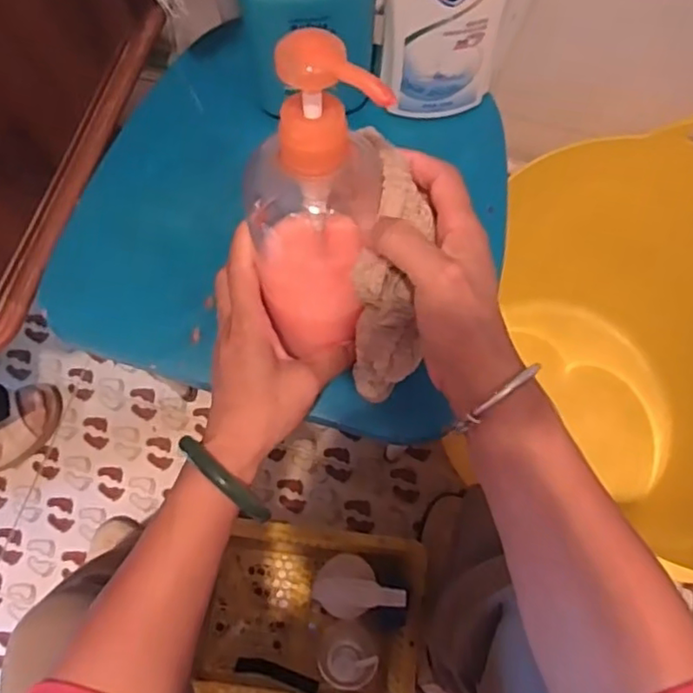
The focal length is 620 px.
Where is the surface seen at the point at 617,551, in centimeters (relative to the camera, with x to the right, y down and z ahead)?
(13.7, 10.4, 31.3)

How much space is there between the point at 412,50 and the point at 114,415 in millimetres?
673

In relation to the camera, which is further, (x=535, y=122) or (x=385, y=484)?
(x=385, y=484)

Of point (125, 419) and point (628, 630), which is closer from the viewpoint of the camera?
point (628, 630)

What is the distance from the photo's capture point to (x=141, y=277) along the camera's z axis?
51.9 cm

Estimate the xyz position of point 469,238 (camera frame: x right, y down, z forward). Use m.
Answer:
(0.068, -0.060, 0.343)

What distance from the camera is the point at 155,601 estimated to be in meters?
0.349

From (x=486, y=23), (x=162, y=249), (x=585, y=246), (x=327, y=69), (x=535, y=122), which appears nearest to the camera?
(x=327, y=69)

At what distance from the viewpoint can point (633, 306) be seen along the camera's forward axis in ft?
2.780

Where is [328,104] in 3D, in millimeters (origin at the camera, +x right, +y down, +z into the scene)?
(-9, -123, 314)

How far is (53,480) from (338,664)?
19.89 inches

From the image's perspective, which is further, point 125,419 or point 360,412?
point 125,419

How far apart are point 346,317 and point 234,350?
0.085 meters

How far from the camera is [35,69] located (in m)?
0.579

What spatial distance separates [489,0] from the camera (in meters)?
0.452

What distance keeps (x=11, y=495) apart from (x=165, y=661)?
65.5cm

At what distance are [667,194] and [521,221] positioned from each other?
19.4 centimetres

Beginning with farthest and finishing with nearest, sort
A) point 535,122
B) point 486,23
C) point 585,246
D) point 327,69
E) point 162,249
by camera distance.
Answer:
point 585,246 → point 535,122 → point 162,249 → point 486,23 → point 327,69

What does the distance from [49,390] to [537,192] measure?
743 mm

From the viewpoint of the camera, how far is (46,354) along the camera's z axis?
941 millimetres

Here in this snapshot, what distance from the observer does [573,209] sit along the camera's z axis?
2.716ft

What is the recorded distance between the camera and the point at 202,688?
765 millimetres

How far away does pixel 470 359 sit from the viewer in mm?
324
